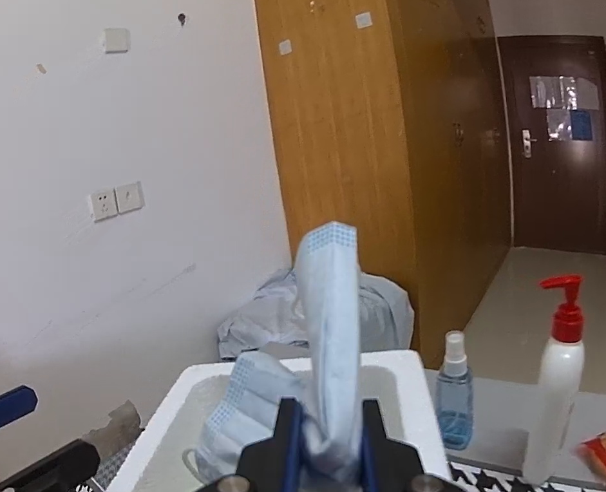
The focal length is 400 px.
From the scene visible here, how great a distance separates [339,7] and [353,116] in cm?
44.7

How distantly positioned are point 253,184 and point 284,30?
670 millimetres

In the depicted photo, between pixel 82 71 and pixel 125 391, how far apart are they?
1.015 metres

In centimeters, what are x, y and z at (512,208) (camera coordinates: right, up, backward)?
(198.3, 41.4, -339.2)

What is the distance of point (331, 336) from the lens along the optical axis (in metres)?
0.110

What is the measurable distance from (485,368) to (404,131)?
1.172 metres

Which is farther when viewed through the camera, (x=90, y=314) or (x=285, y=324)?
(x=285, y=324)

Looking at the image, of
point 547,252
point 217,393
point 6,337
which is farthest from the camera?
point 547,252

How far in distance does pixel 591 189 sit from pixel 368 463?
12.590 ft

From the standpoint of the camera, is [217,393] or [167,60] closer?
[217,393]

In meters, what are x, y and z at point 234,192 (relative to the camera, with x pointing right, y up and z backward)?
(-0.263, 0.207, -1.496)

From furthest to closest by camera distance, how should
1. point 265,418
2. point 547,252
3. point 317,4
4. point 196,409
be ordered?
point 547,252 > point 317,4 > point 196,409 > point 265,418

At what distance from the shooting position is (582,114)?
2748mm

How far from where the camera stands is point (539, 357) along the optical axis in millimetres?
1659

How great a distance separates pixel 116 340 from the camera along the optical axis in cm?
111.1

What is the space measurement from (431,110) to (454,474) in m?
1.506

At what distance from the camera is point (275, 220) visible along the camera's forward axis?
5.555 ft

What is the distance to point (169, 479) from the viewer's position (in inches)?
7.85

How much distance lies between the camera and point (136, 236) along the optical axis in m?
1.173

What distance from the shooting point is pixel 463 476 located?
12.26 inches

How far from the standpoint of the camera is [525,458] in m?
0.284

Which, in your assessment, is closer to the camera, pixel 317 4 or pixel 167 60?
pixel 167 60

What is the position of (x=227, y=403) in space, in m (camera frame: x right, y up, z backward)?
(-0.030, -0.060, -0.143)
